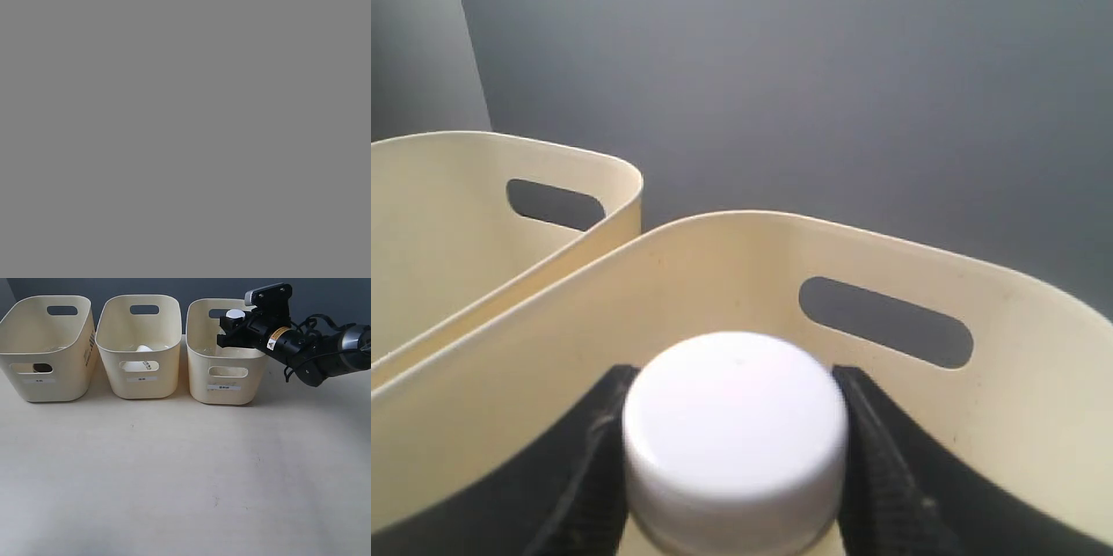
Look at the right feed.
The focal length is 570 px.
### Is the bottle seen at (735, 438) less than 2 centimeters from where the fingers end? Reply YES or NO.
NO

